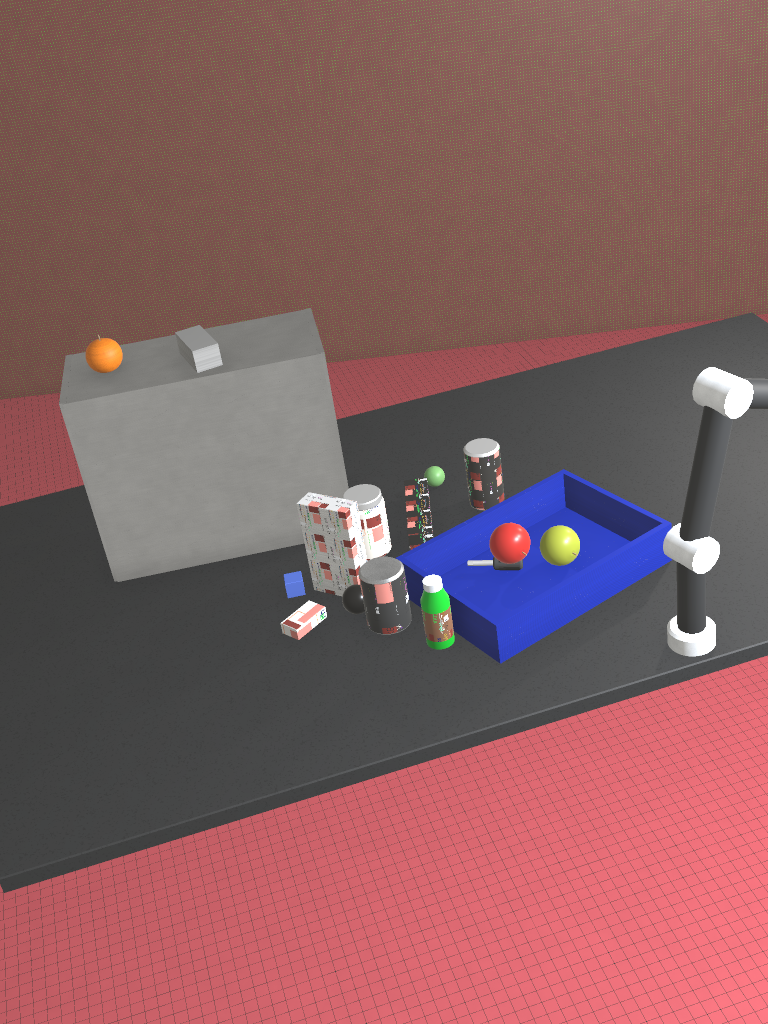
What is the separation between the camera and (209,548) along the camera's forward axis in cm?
223.1

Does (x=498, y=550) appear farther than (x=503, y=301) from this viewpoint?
No

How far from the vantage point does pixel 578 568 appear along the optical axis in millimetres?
2072

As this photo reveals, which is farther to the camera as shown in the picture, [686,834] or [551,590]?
[686,834]

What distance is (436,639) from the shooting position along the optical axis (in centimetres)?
193.5

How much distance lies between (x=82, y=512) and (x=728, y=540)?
4.119ft

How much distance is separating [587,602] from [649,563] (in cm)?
14.1

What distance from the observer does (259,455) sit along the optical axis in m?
2.150

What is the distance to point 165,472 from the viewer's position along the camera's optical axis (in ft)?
7.010

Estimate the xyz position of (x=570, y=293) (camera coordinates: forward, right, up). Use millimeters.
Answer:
(4667, 712, 834)

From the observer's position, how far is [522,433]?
2.493m

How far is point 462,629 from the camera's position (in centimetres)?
195.3

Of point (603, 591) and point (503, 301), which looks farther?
point (503, 301)

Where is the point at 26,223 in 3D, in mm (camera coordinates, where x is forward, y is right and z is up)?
(4581, -1339, 1080)

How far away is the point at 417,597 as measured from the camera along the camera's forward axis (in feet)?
6.690

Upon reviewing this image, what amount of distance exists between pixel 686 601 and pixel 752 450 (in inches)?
24.37

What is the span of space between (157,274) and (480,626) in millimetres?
3149

